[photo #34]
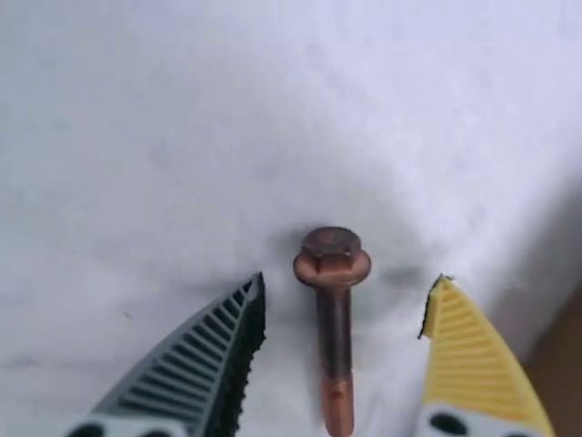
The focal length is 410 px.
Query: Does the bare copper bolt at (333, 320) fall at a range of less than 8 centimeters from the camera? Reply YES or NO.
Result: NO.
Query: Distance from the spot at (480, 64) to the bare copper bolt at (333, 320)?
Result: 8.2 centimeters.
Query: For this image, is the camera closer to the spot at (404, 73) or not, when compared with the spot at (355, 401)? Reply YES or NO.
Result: YES.
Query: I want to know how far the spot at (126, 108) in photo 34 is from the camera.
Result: 10.5 centimeters.
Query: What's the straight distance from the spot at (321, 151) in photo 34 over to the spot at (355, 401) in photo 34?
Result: 8.9 centimeters.
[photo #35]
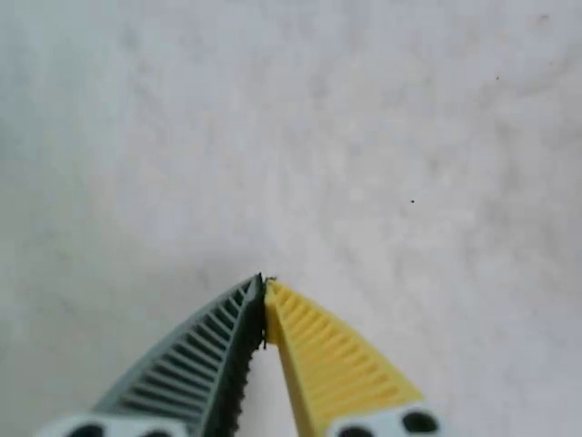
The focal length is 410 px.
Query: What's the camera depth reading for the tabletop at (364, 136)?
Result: 14.4 centimeters.
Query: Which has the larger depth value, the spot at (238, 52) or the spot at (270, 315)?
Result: The spot at (238, 52).
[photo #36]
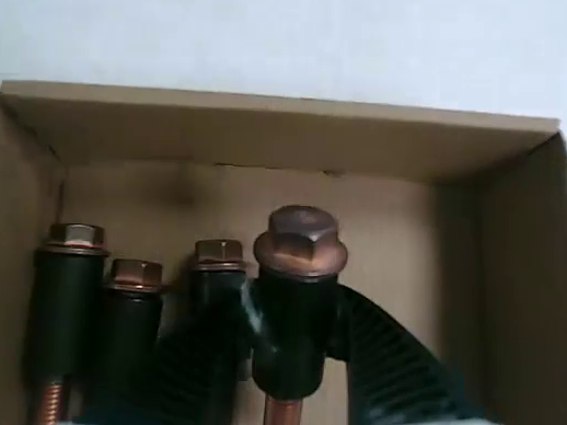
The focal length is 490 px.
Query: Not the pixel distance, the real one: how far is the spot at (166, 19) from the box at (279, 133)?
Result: 8.1 centimeters.
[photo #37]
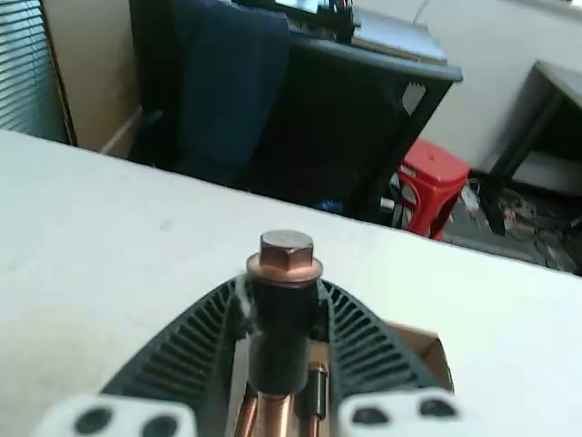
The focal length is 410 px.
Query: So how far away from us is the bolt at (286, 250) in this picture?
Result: 11.3 centimeters.
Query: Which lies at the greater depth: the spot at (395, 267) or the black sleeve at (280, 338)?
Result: The spot at (395, 267).
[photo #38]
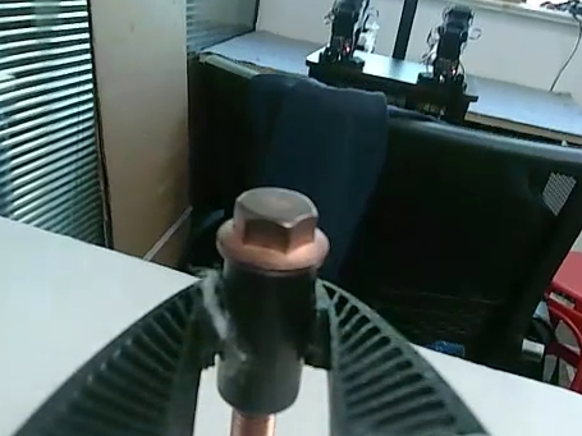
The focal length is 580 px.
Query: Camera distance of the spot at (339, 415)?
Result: 8.9 centimeters.
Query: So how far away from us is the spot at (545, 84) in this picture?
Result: 197.1 centimeters.
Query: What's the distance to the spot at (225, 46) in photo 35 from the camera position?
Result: 15.0 centimeters.
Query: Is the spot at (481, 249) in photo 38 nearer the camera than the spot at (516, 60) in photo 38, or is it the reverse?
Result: The spot at (481, 249) in photo 38.
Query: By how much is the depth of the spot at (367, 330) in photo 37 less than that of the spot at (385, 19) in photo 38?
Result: 194.4 centimeters.
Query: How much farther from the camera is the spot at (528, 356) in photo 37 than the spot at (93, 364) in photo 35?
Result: 30.9 centimeters.
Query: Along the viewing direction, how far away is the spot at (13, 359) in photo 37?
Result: 30.1 centimeters.
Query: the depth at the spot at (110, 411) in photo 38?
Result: 8.9 centimeters.
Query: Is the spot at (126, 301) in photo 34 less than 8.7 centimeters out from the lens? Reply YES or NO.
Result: NO.
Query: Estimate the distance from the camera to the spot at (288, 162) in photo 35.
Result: 14.3 centimeters.
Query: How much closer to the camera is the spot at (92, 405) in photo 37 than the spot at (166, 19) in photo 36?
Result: 11.5 centimeters.
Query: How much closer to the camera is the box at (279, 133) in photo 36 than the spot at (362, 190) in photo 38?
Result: 42.5 centimeters.
